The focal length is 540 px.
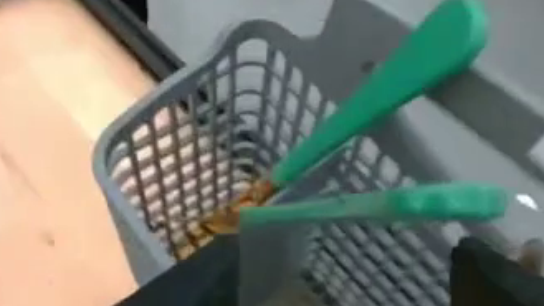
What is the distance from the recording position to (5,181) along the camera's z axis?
0.350 meters

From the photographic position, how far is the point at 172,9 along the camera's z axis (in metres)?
1.706

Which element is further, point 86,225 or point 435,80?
point 86,225

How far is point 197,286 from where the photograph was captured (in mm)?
77

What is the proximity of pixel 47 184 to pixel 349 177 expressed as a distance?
0.724 ft

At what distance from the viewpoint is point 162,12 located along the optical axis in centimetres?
169.2

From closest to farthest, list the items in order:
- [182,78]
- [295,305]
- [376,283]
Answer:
[182,78] < [376,283] < [295,305]

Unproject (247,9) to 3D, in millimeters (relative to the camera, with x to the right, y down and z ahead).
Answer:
(-78, -465, 1737)

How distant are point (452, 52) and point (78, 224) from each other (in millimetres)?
266

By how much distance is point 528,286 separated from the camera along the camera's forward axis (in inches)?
3.08

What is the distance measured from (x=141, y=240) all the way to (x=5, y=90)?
0.261m

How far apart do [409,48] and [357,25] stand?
33 mm

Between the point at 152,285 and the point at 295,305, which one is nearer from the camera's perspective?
the point at 152,285

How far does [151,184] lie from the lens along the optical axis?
9.44 inches

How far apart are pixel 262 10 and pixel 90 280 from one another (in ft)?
4.996

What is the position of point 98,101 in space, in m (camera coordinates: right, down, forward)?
(-0.127, -0.037, 0.396)

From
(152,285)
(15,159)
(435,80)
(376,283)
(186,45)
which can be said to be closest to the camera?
(152,285)

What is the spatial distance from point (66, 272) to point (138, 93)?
0.477 feet

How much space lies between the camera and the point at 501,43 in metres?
1.739

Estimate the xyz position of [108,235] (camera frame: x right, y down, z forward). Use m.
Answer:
(-0.101, 0.051, 0.333)

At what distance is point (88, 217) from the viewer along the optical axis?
1.112 feet

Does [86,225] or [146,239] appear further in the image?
[86,225]

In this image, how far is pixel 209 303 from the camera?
2.99 inches
